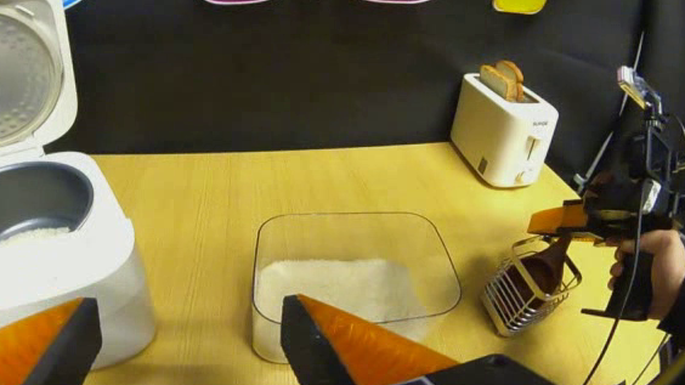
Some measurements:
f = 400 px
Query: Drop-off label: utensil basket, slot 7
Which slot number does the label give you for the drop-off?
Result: Slot 7
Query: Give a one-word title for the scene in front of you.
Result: Kitchenware
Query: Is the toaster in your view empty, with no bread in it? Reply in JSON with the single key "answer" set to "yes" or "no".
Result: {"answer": "no"}
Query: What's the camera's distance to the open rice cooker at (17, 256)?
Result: 8.5in
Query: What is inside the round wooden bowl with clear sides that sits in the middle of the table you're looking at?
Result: It's a rectangular clear container; white grains.
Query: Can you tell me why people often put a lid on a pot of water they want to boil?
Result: A lid traps heat, so the water boils faster.
